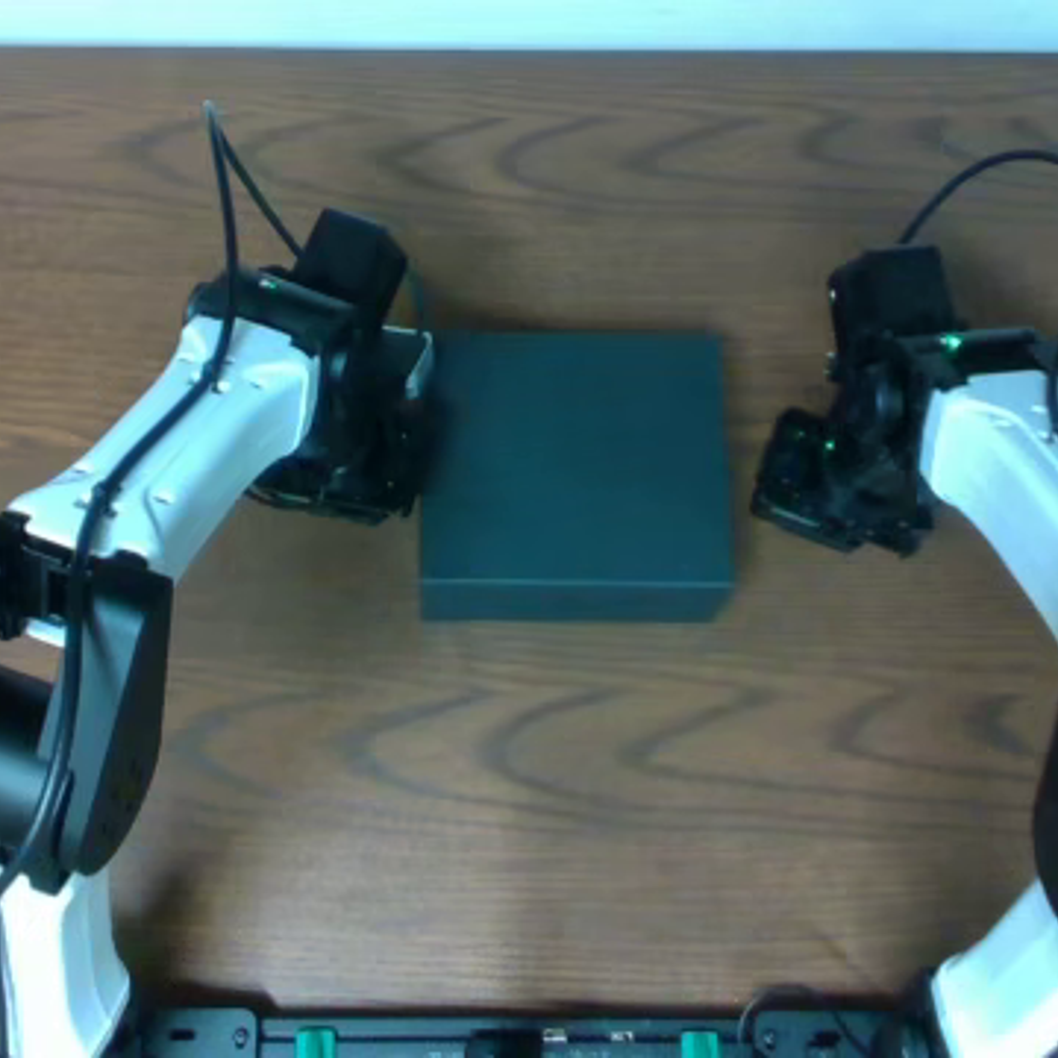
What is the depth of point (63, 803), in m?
0.488
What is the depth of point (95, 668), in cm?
47.2
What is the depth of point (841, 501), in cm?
77.8
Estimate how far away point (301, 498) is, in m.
0.819
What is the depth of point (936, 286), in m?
0.711
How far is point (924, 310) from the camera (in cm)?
70.8
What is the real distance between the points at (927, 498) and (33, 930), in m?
0.559
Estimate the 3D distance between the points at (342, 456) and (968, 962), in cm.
41.7
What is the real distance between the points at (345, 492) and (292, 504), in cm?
4.7
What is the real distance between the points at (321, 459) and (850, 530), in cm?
31.8
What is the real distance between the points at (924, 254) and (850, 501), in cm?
14.4
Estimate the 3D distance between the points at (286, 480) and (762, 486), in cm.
28.8
